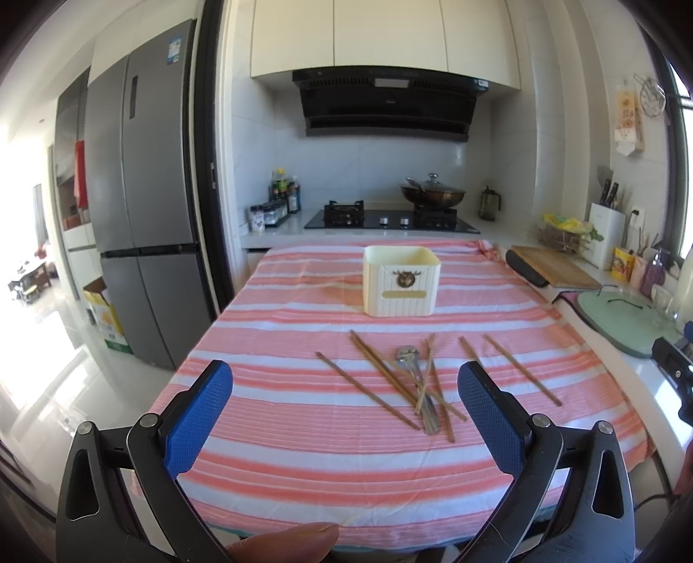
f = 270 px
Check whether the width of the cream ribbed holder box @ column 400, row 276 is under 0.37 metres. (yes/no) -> Yes.
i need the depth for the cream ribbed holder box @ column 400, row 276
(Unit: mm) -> About 545 millimetres.
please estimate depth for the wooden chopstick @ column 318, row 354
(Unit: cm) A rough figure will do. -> About 48 centimetres.
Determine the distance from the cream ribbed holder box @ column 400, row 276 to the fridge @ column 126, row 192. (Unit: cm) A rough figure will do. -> About 128 centimetres.
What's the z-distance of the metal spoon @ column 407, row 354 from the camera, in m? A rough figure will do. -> About 0.47 metres.
